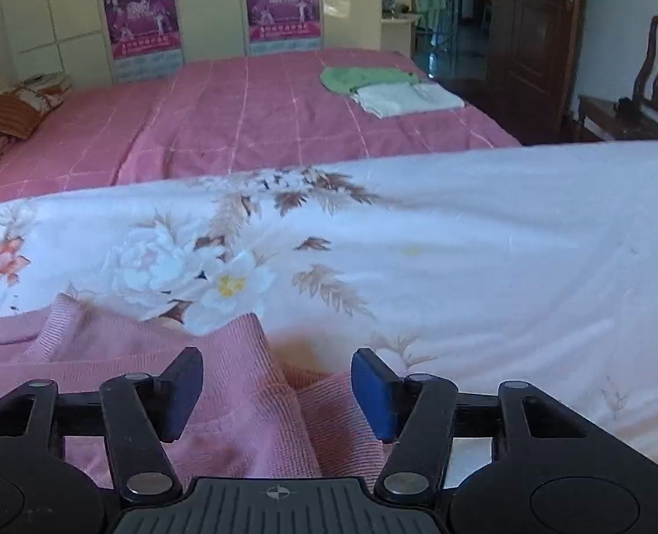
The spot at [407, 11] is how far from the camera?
2.371 metres
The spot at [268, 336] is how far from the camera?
0.226 metres
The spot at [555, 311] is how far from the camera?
0.232 metres
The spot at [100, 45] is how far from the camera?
1.859 metres
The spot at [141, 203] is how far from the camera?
0.315 metres
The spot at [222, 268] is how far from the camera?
0.267 metres
